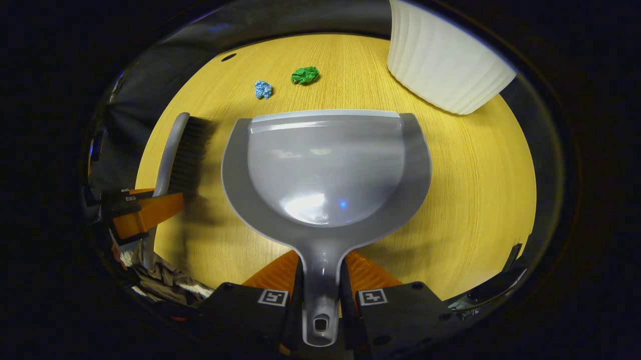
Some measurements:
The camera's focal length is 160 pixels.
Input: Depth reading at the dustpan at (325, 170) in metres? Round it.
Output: ~0.16 meters
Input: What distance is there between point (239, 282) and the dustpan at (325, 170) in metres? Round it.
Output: ~0.20 meters
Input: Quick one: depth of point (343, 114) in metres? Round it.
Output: ~0.16 meters
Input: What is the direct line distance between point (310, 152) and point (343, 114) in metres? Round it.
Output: ~0.06 meters
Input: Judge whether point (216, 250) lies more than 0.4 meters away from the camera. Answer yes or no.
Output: no
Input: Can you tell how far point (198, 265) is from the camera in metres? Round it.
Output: ~0.16 meters
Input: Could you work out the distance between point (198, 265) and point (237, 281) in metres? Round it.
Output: ~0.08 meters
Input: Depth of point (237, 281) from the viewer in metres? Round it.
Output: ~0.15 meters
